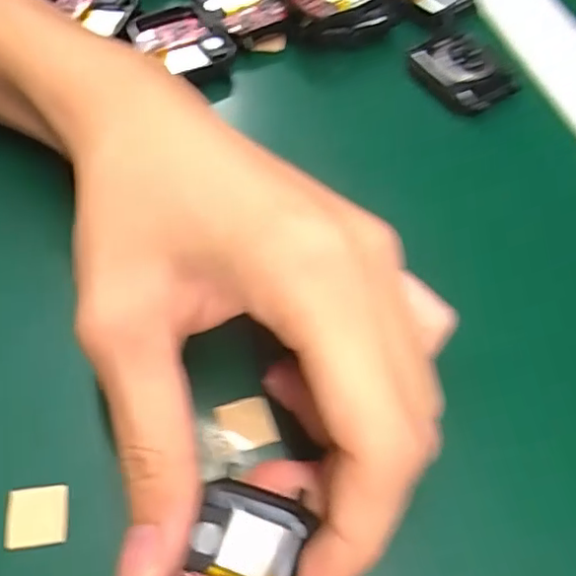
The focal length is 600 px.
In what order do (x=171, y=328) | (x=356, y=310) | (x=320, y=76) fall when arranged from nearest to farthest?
(x=356, y=310)
(x=171, y=328)
(x=320, y=76)

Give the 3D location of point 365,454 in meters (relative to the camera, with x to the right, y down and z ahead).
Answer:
(0.017, 0.037, 0.137)

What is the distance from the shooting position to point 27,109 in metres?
0.20

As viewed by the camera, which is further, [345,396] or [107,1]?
[107,1]

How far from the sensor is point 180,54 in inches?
10.35

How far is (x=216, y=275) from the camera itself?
0.15 m

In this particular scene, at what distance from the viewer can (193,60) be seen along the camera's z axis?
10.16 inches

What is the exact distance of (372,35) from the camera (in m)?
0.28

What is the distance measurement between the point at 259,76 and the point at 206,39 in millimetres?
30

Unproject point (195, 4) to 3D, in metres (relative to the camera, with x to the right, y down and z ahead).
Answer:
(-0.043, -0.131, 0.274)

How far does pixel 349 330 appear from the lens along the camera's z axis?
5.36 inches

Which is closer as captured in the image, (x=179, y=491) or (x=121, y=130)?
(x=179, y=491)

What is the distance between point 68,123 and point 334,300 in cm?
10.4

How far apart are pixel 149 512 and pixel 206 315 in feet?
0.16

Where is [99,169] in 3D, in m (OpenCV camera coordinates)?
(-0.055, -0.035, 0.174)

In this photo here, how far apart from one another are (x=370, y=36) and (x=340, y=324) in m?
0.19

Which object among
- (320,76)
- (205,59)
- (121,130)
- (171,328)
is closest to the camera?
(171,328)

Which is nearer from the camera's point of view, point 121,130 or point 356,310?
point 356,310

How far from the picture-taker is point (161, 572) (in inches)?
5.53

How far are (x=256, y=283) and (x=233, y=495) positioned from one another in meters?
0.06

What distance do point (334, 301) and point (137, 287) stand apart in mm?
53

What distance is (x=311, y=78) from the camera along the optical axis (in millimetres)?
289

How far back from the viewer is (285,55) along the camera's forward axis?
11.07 inches
